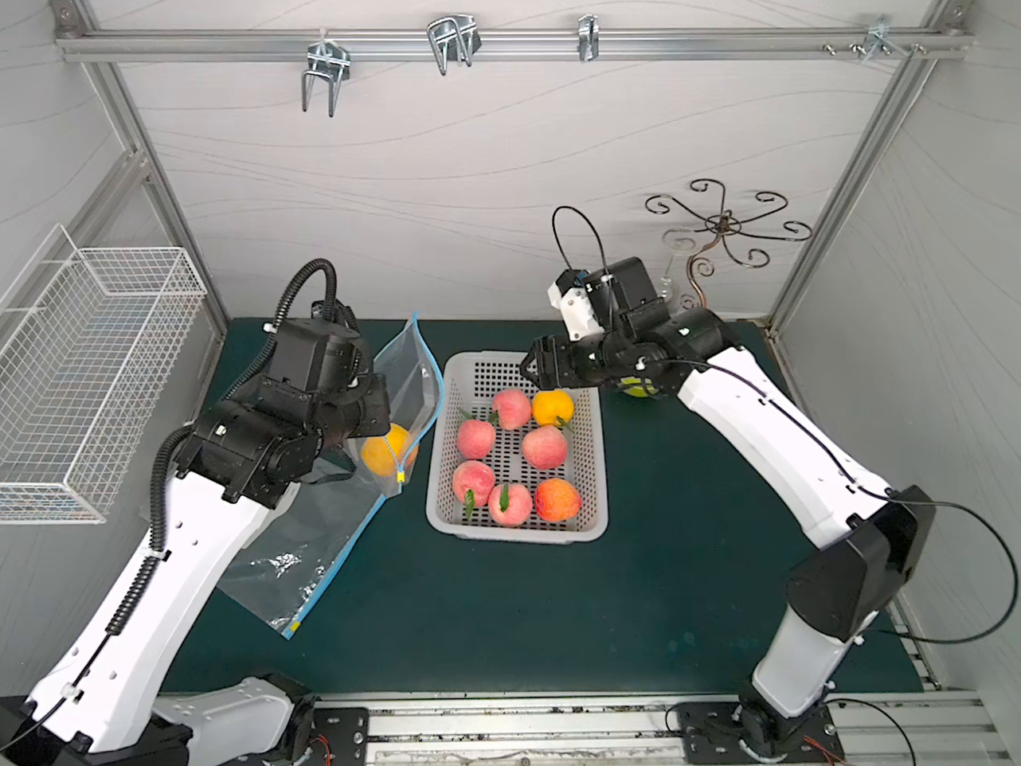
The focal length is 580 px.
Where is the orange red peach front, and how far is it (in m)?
(557, 500), 0.903 m
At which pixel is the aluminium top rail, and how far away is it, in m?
(827, 44), 0.801 m
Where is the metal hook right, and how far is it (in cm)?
(878, 37), 78.0 cm
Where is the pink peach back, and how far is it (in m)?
(512, 408), 1.016 m
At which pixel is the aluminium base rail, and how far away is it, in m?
(569, 730), 0.765 m
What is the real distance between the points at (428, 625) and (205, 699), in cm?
35.1
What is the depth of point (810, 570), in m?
0.480
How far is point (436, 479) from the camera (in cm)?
88.7
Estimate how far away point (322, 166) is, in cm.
99.9
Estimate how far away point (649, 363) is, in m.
0.561
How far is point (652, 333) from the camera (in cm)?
56.1
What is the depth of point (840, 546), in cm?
44.3
